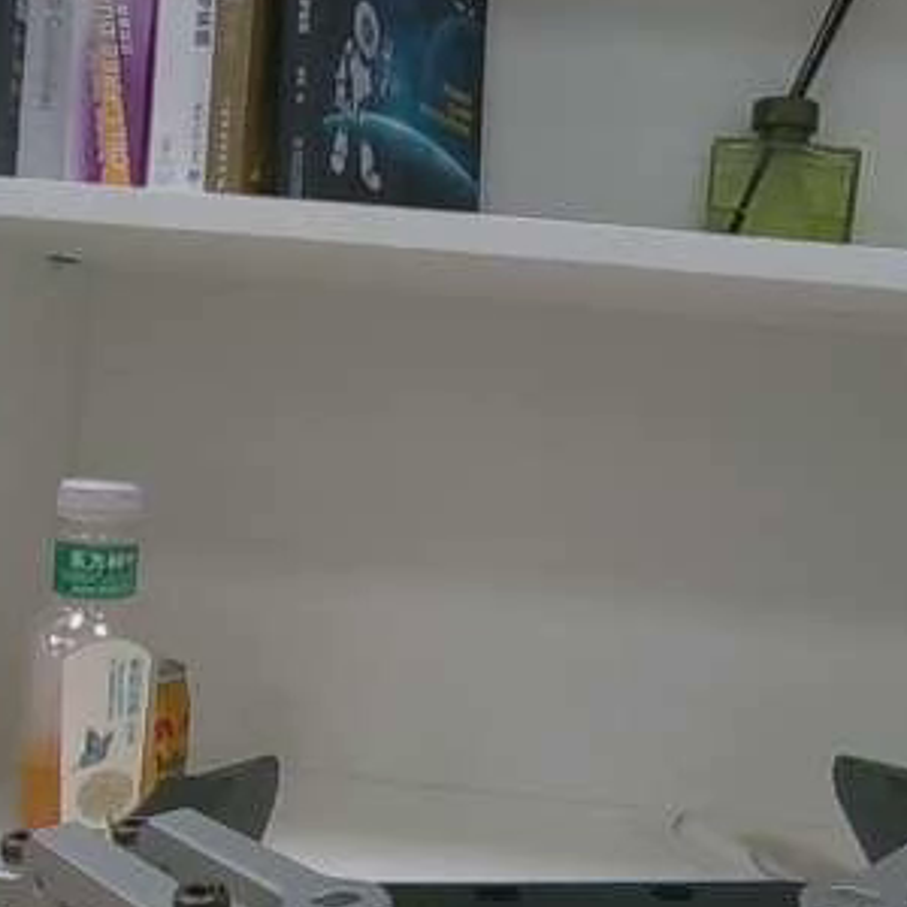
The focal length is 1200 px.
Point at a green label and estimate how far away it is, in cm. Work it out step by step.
Location: (92, 572)
Edges: (55, 569), (137, 569)
Apparent size = 137 − 55 = 82 px
Real size ≈ 3.8 cm
Distance from the camera = focal length × real size ÷ apparent size = 1200 × 3.8 ÷ 82 = 55.6 cm
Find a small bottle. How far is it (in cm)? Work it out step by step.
Location: (805, 195)
Edges: (712, 161), (860, 173)
Apparent size = √((860 − 712)² + (173 − 161)²) = 148 px
Real size ≈ 8.7 cm
Distance from the camera = focal length × real size ÷ apparent size = 1200 × 8.7 ÷ 148 = 70.5 cm
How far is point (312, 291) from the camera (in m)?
0.77
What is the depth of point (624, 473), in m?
0.77
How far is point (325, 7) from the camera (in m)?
0.58
